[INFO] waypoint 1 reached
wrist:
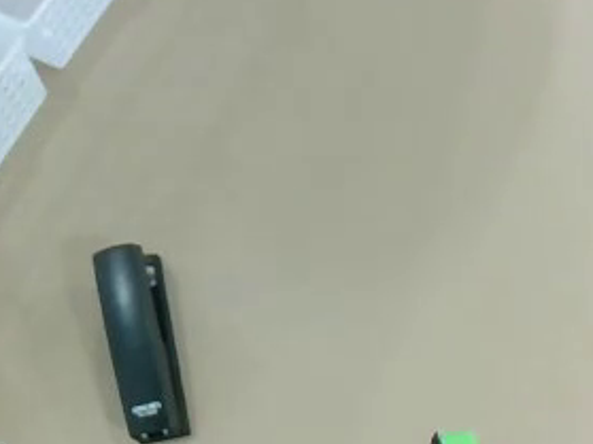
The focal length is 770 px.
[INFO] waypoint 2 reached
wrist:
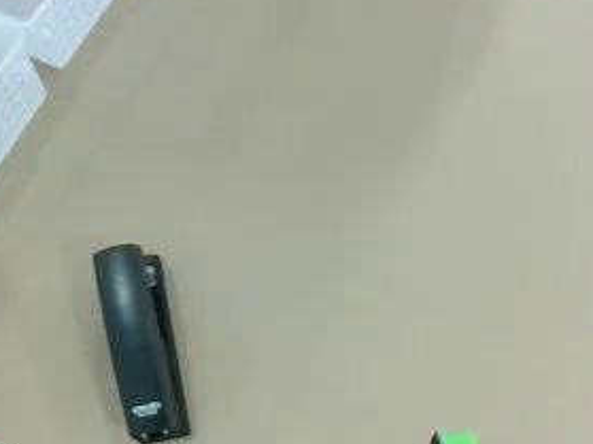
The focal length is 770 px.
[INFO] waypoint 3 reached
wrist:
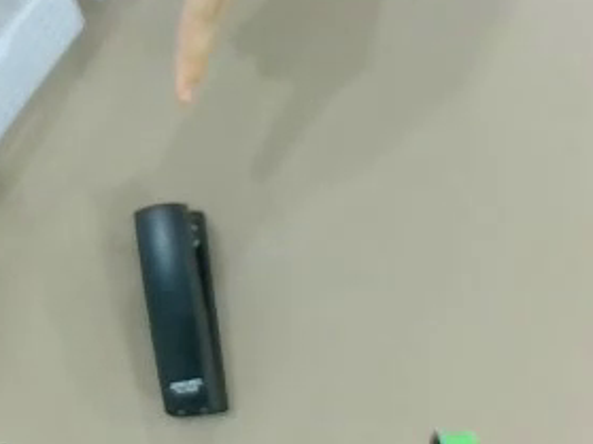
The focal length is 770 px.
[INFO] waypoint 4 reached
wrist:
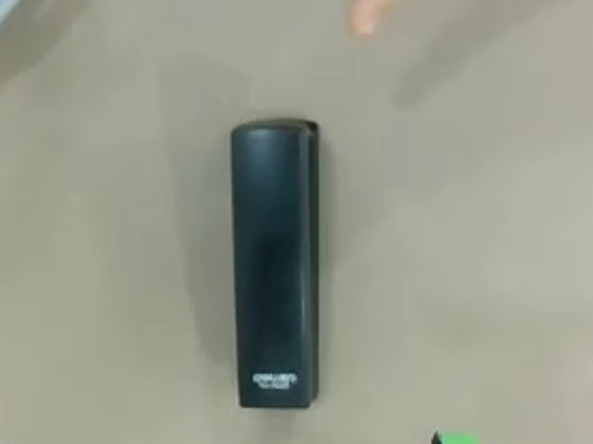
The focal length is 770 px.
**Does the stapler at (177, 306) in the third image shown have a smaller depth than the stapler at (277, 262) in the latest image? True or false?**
False

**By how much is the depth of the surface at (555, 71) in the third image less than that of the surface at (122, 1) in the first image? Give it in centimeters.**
11.1 cm

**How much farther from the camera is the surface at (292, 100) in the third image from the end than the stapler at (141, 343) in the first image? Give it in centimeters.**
9.8 cm

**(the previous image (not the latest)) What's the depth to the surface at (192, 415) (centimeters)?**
40.6 cm

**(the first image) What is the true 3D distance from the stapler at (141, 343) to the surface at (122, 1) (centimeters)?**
28.9 cm

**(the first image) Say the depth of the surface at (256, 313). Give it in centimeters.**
47.5 cm

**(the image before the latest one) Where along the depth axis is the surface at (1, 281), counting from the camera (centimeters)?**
45.8 cm

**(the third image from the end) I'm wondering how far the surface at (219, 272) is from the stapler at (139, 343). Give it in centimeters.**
8.0 cm

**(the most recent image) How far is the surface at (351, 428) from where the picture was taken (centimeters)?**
32.9 cm

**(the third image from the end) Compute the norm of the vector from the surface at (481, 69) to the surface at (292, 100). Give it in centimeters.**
13.4 cm

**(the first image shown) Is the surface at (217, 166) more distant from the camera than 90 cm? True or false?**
False

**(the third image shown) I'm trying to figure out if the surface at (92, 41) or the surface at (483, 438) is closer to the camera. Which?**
The surface at (483, 438)

